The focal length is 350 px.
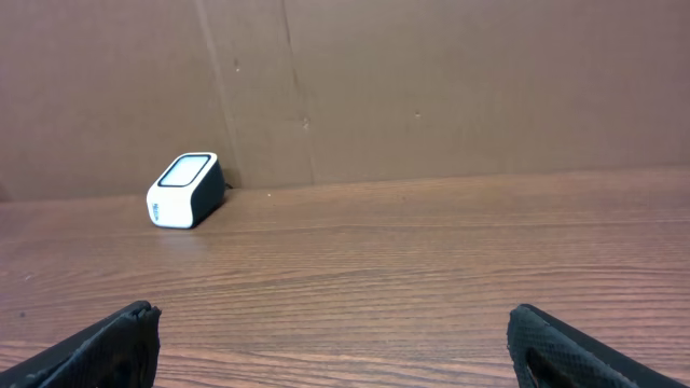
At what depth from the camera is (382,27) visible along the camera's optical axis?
20.88 inches

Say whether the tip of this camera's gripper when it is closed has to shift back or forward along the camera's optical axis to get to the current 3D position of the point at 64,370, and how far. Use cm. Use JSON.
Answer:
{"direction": "back", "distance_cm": 3.2}

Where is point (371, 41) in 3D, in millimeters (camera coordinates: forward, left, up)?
(541, -46, 234)

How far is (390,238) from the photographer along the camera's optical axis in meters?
0.461

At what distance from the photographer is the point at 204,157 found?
1.975 ft

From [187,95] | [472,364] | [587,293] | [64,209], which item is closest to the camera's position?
[472,364]

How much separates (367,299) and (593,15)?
19.49 inches

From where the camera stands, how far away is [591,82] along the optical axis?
0.515 m

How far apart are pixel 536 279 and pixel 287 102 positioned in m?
0.456

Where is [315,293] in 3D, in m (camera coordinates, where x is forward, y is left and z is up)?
(0.383, 0.029, -0.111)

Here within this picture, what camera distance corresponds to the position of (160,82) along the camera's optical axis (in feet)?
2.064

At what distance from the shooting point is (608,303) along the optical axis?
0.317 m

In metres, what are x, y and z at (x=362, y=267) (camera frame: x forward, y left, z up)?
(0.412, -0.025, -0.088)

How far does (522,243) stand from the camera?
0.415 meters

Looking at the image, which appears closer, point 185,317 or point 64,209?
point 185,317

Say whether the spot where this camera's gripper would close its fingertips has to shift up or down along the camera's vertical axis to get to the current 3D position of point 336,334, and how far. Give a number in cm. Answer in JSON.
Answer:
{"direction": "down", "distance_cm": 9.8}

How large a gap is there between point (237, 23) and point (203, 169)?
0.244 metres

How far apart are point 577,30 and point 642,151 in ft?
0.722

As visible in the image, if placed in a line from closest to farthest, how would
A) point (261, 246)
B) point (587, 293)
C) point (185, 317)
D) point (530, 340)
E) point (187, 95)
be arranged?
point (530, 340), point (587, 293), point (185, 317), point (261, 246), point (187, 95)

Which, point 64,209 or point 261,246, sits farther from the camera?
point 64,209

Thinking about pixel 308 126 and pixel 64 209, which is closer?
pixel 308 126

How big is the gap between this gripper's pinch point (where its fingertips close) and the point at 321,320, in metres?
0.267

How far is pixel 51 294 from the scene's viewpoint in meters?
0.445

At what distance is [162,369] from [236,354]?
0.222ft

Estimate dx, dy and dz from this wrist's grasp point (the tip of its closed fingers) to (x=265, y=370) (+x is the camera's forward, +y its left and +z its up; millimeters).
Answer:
(207, 66, -119)

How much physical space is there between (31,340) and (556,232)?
0.610 meters

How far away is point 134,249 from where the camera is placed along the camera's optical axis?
1.722 ft
